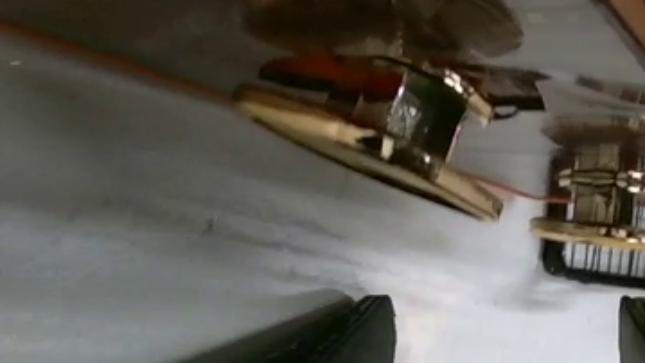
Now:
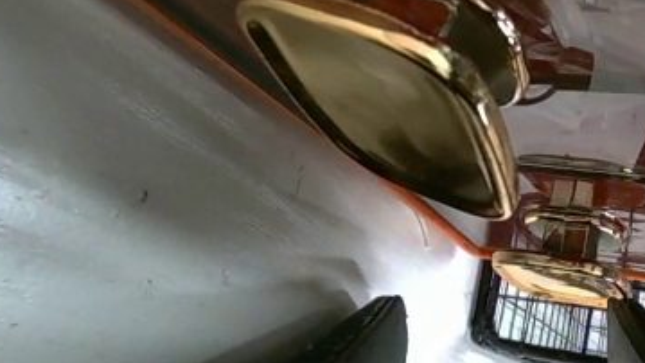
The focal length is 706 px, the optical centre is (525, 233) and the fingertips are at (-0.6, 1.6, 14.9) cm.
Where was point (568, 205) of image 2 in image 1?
[595, 169]
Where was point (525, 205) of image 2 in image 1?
[559, 171]
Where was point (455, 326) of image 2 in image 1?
[525, 262]
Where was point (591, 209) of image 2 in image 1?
[617, 171]
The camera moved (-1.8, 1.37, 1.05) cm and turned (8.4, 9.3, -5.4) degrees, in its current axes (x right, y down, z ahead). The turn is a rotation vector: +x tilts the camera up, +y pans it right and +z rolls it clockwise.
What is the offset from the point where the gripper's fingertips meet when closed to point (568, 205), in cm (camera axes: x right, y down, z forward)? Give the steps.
Match in image 1: (595, 169)
Lens distortion: small
Corrected for the turn = (595, 169) rotated by (-8.4, -9.3, 5.4) degrees = (481, 274)
Parallax in x = 481 - 568 = -87 px
Pixels from centre = 481 - 525 = -44 px
Depth = (focal length * move right - pixels from centre * move ahead) / parallax = (706 * (-1.8) - (-44) * 1.05) / (-87) = (-1270.8 - (-46.2)) / (-87) = -1224.6 / (-87) = 14.1 cm
Right of the camera = (x - centre x) * depth / focal length = (568 - 525) * 14.1 / 706 = 0.9 cm
Down from the camera = (y - centre y) * depth / focal length = (205 - 233) * 14.1 / 706 = -0.6 cm
From the fingertips = (right, down, depth) - fingertips = (0.9, -0.6, 14.1) - (-0.6, 1.6, 14.9) = (1.5, -2.2, -0.8) cm
Is that point where the fingertips would close? no
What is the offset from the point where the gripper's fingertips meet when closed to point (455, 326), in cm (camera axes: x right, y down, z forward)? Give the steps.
Match in image 1: (525, 262)
Lens distortion: small
Corrected for the turn = (525, 262) rotated by (-8.4, -9.3, 5.4) degrees = (401, 363)
Parallax in x = 401 - 455 = -54 px
Pixels from centre = 401 - 525 = -124 px
Depth = (focal length * move right - pixels from centre * move ahead) / parallax = (706 * (-1.8) - (-124) * 1.05) / (-54) = (-1270.8 - (-130.2)) / (-54) = -1140.6 / (-54) = 21.1 cm
Right of the camera = (x - centre x) * depth / focal length = (455 - 525) * 21.1 / 706 = -2.1 cm
Down from the camera = (y - centre y) * depth / focal length = (326 - 233) * 21.1 / 706 = 2.8 cm
From the fingertips = (right, down, depth) - fingertips = (-2.1, 2.8, 21.1) - (-0.6, 1.6, 14.9) = (-1.5, 1.2, 6.2) cm
Is that point where the fingertips would close? no
